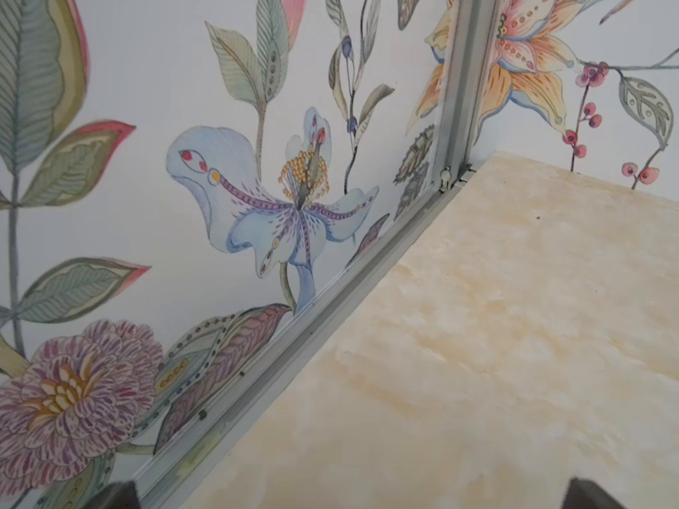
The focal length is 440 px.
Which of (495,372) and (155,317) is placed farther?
(495,372)

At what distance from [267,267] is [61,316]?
0.141 metres

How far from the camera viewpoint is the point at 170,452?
0.945ft

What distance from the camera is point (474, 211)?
1.371 feet

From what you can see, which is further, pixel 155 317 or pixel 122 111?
pixel 155 317

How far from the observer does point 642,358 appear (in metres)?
0.284

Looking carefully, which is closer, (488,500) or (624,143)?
(488,500)

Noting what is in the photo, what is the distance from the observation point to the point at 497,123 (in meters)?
0.508

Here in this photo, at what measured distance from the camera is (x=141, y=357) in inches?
9.98

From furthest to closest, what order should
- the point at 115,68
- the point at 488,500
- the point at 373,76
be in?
the point at 373,76 → the point at 488,500 → the point at 115,68

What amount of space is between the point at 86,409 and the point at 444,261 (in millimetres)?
262

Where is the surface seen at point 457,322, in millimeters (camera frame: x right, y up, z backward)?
(83, -45, -307)

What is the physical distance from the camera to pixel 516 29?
45.4cm

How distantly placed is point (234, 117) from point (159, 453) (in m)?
0.205

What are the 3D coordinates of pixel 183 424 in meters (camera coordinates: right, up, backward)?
(-0.106, -0.108, -0.300)

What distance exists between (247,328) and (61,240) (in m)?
0.153

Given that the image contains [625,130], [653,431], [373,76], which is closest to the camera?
[653,431]

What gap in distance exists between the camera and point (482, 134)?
52.4cm

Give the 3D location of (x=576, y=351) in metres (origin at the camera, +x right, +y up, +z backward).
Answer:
(0.159, -0.061, -0.289)

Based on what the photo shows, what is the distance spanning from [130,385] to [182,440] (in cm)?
6.3

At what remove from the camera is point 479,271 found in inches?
13.80

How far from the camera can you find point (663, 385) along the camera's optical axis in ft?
0.878

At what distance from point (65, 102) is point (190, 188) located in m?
0.074
